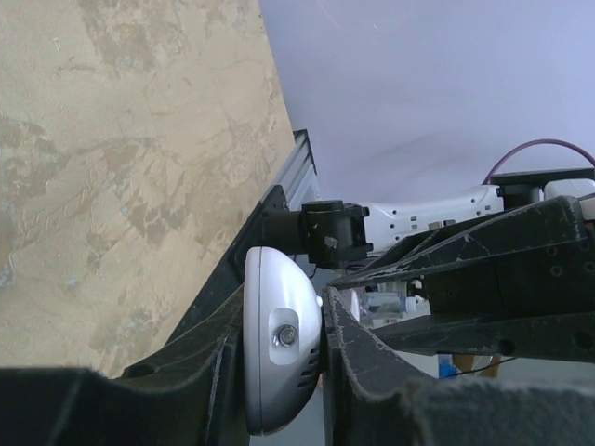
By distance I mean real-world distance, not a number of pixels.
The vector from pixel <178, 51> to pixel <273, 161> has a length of 25.2 cm.
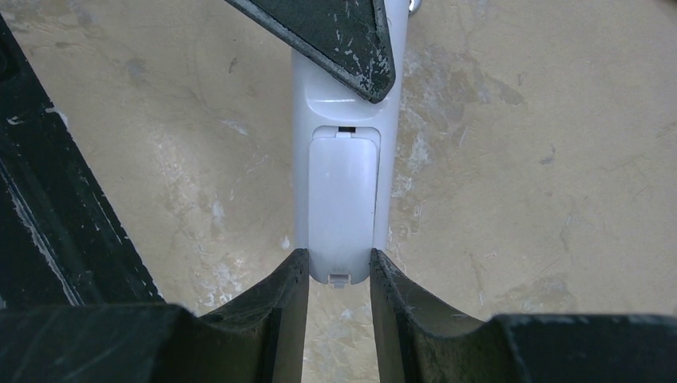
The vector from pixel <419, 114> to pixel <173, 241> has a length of 22.5 cm.
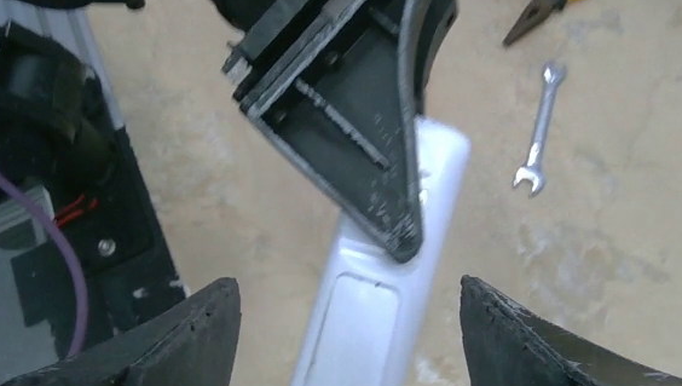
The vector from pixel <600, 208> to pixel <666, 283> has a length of 7.3 cm.
